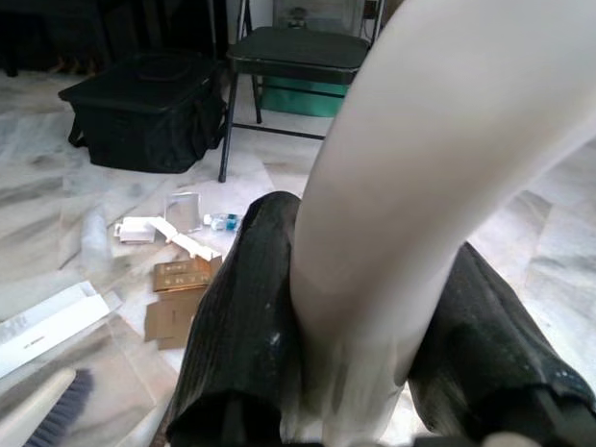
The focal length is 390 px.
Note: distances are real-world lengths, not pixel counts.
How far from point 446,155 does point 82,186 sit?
127.7 centimetres

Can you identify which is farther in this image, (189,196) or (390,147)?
(189,196)

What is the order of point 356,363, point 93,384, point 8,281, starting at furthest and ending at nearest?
point 8,281, point 93,384, point 356,363

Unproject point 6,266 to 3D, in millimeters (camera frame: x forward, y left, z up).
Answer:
(914, 706, -104)

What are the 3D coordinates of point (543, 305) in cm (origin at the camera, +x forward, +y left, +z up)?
(94.4, -60.3, -20.0)

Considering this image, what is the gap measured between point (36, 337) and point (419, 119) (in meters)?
0.935

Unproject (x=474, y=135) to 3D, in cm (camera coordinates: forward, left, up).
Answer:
(6.0, -2.8, 1.4)

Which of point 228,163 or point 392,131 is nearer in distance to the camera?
point 392,131

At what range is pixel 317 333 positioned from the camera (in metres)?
0.063

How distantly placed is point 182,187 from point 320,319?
3.835 ft

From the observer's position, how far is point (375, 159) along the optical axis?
0.215ft

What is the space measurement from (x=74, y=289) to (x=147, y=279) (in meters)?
0.155

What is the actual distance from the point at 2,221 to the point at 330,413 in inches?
48.79

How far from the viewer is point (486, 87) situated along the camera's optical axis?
58mm

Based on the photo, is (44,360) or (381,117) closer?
(381,117)

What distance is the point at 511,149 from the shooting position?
61 mm

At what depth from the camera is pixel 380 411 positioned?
7.5cm

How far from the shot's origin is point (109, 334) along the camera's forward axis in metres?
0.815

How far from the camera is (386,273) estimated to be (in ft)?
0.233

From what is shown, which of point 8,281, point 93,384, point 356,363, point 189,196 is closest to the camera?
point 356,363

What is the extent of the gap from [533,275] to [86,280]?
3.712ft

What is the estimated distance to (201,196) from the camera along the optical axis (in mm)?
1143

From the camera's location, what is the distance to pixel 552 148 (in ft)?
0.206
